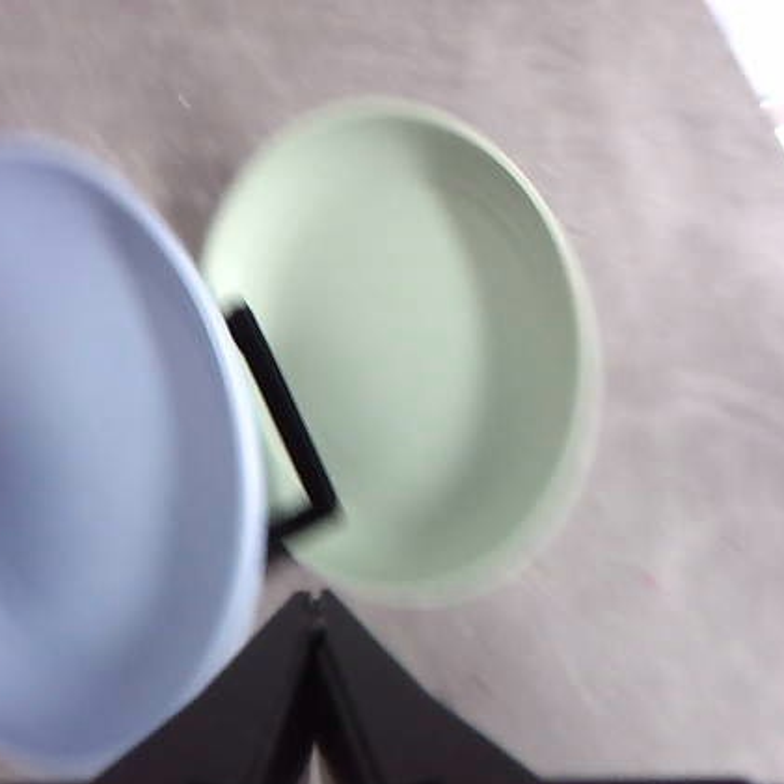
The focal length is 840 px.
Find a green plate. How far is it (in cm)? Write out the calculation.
Location: (403, 269)
Edges: (340, 103), (487, 584)
Span in the image = sqrt((487 - 340)^2 + (584 - 103)^2) = 503 px
True span ≈ 19.6 cm
Distance = focal length * true span / span in the image = 840 * 19.6 / 503 = 32.7 cm
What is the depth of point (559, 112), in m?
0.670
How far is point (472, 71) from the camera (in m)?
0.637
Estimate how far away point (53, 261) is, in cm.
28.8
